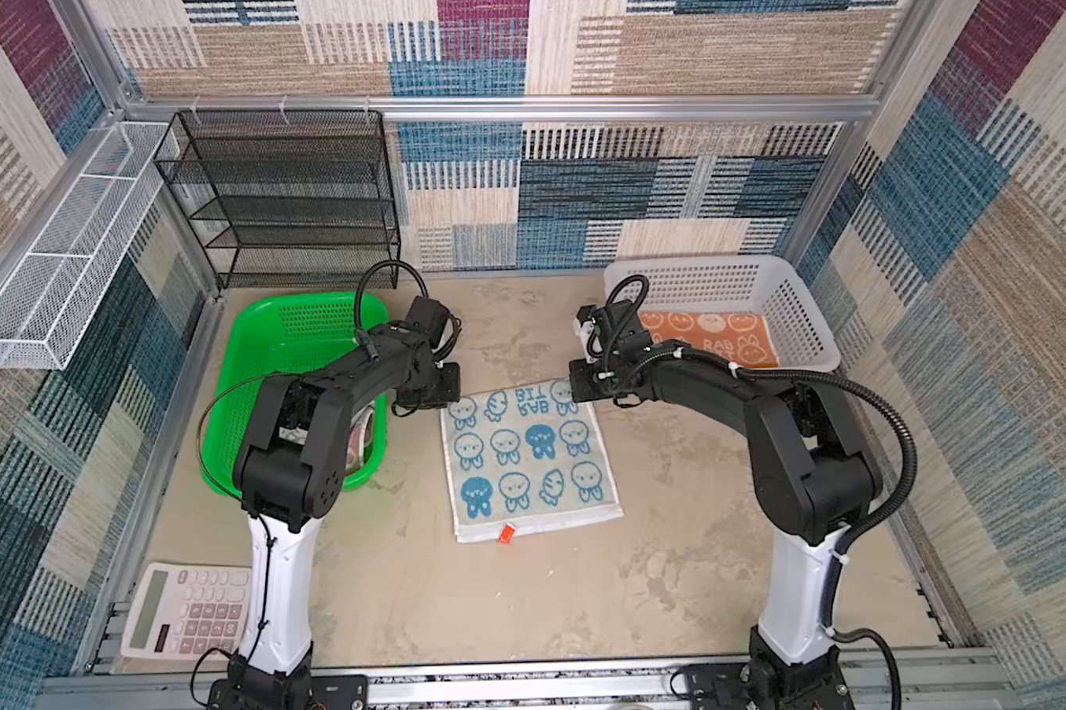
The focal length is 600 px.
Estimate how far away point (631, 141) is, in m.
1.05
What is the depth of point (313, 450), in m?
0.57
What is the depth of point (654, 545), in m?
0.88
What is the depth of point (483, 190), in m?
1.12
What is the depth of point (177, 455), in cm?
98.9
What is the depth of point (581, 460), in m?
0.96
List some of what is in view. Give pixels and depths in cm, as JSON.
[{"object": "black wire mesh shelf", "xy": [282, 197], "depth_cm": 111.6}, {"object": "white wire mesh tray", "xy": [42, 311], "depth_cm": 71.9}]
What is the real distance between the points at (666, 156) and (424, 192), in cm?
44.4
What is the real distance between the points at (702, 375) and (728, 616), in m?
0.39
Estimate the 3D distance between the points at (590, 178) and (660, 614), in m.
0.73
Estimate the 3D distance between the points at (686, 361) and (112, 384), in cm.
84.6
